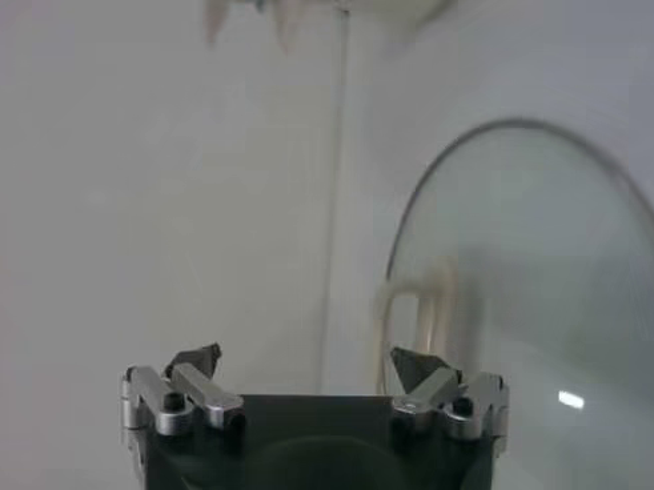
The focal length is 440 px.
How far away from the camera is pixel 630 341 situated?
0.20 meters

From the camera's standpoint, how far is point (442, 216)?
35.0 centimetres

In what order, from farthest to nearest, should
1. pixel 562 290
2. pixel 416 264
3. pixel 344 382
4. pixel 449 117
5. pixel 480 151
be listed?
pixel 344 382 > pixel 416 264 > pixel 449 117 > pixel 480 151 > pixel 562 290

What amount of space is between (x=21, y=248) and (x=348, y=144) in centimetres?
46.1

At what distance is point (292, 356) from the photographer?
0.65 m

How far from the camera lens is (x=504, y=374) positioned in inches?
10.69

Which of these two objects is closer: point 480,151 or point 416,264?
point 480,151

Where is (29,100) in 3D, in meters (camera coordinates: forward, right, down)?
(0.545, -0.393, -0.191)

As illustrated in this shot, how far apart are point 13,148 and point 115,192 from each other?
14.0 cm

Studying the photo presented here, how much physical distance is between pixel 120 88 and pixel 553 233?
1.827 feet

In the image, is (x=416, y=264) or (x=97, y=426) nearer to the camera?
(x=416, y=264)

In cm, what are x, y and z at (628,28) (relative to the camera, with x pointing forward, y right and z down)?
(20.7, 13.4, -9.7)

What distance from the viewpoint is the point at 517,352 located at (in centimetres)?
26.3

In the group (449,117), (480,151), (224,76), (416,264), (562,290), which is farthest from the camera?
(224,76)

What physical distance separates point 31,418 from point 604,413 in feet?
2.21

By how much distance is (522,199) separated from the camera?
0.27 meters

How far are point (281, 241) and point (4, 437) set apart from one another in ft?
1.56

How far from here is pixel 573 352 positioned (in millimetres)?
226

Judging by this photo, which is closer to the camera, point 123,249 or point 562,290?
point 562,290

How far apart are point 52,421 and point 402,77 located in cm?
63.5

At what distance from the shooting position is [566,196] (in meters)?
0.23

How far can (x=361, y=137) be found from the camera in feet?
1.78

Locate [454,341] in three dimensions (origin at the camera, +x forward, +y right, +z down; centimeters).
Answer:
(32.3, 9.1, 6.9)
